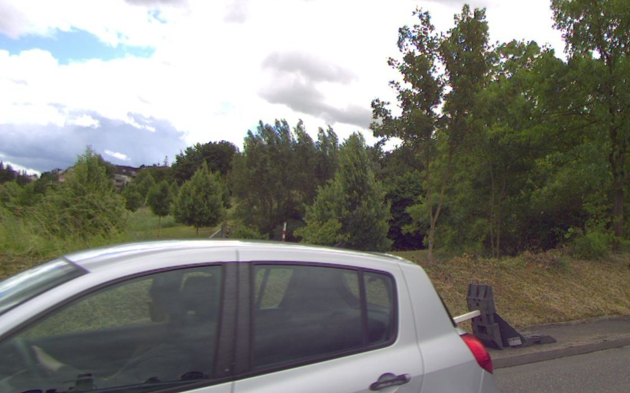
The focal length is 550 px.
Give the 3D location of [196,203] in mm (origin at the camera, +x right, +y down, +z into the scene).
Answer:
(-10181, 629, 49518)

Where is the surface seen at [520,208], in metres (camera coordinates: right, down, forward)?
(7.37, 0.39, 19.23)

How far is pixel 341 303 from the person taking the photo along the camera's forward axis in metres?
2.90

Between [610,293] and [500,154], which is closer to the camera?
[610,293]

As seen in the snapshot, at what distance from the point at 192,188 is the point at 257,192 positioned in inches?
671

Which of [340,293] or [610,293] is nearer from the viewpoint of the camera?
[340,293]

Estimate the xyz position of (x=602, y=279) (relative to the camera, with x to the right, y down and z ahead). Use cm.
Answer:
(616, 170, 1124)

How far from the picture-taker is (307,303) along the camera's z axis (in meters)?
2.84

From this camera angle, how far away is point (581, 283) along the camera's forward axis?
1071 cm

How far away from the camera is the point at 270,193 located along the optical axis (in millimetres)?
63130

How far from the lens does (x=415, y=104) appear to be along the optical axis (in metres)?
11.0

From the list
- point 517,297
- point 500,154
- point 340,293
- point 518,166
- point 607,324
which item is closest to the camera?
point 340,293

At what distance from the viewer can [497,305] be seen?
2.97m

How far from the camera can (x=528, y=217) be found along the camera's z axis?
763 inches

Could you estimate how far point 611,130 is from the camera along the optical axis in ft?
43.4

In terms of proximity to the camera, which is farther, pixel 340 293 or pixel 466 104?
pixel 466 104

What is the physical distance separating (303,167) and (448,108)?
185 feet

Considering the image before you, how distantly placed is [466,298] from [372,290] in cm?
60

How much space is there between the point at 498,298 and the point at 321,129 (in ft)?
204

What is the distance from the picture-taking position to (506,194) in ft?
64.0

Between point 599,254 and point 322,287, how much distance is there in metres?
11.8

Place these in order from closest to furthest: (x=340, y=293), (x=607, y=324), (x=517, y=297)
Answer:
1. (x=340, y=293)
2. (x=517, y=297)
3. (x=607, y=324)

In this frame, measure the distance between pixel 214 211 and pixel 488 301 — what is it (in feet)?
159
